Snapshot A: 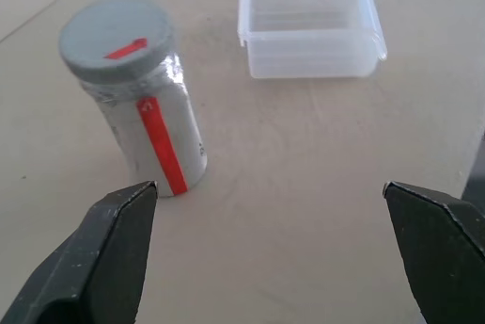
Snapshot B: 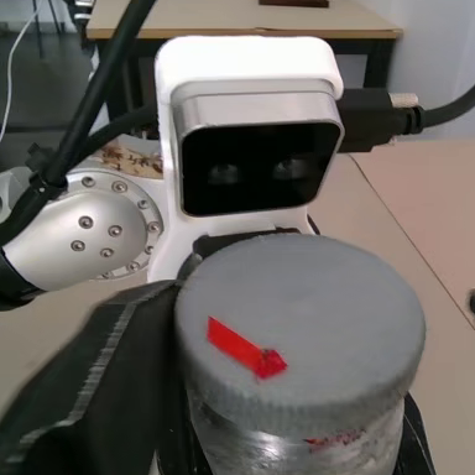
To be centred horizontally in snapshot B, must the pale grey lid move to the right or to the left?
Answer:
left
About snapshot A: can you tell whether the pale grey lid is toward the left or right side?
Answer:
left
